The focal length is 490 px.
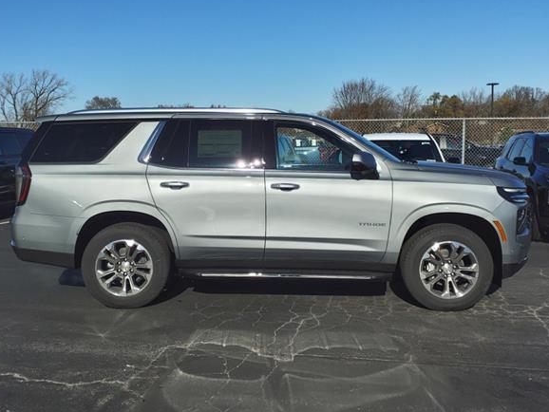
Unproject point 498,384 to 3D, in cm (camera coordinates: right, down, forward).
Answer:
(149, 120, 330)

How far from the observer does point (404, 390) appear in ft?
10.6

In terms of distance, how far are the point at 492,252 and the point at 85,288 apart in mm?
4301

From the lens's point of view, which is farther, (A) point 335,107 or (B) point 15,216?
(A) point 335,107

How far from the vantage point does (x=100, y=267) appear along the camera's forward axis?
4693 mm

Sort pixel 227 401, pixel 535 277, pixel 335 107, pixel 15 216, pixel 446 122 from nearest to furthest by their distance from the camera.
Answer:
pixel 227 401
pixel 15 216
pixel 535 277
pixel 446 122
pixel 335 107

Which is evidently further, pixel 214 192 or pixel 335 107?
pixel 335 107

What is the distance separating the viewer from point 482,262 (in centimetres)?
450

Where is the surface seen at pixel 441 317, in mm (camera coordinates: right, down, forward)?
(1523, 1020, 4497)

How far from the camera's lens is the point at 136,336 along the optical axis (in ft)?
13.6

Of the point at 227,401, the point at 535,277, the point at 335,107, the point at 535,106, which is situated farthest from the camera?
the point at 535,106

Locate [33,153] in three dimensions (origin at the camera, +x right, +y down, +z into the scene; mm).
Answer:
(-2402, -526, 4816)

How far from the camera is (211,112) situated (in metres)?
4.75

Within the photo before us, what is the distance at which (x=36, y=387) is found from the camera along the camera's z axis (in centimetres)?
328

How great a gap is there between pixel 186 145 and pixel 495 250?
10.1 ft

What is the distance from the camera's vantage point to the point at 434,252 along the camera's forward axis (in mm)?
4524

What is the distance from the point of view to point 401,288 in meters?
5.36

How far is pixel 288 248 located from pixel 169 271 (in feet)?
3.92

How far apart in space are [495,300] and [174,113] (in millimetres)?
3729

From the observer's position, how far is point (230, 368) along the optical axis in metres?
3.53

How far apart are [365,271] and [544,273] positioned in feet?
9.03

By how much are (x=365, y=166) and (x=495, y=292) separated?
219cm
